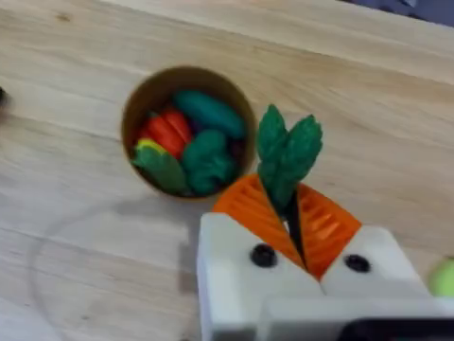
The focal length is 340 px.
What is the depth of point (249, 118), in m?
0.357
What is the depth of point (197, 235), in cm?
41.7
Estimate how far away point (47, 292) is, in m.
0.401
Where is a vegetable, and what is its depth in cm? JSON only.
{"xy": [202, 108], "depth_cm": 36.5}
